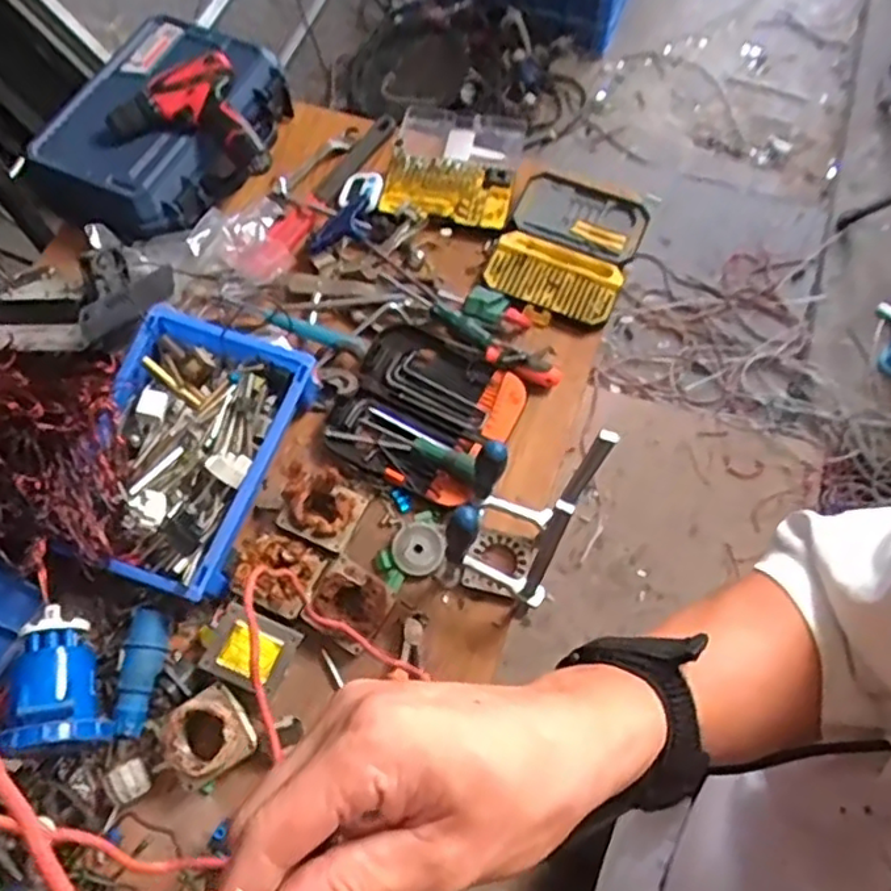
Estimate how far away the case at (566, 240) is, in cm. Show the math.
Opposite edges: (594, 186), (542, 310)
Real span ≈ 19.0 cm
Span in the image = √((594 - 542)² + (310 - 186)²) = 134 px
Focal length ≈ 730 px
Depth = focal length × real span / span in the image = 730 × 19.0 / 134 = 103.5 cm
